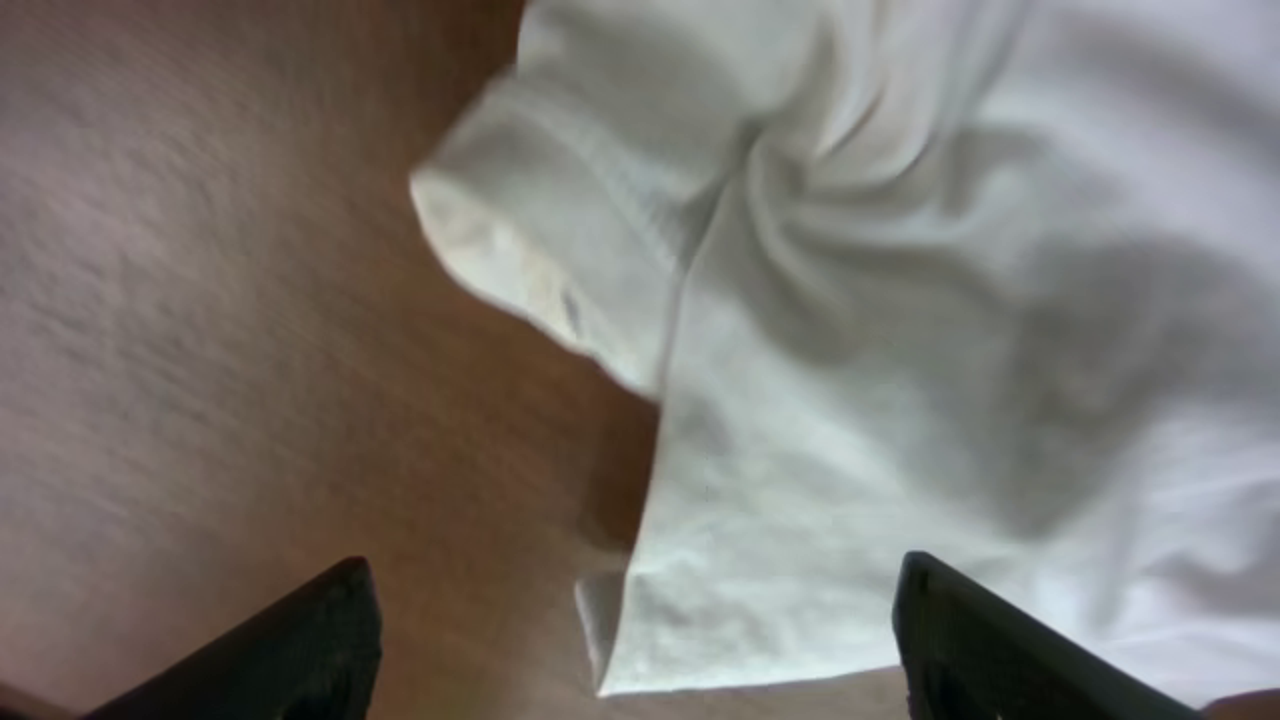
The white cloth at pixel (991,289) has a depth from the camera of 13.4 centimetres.
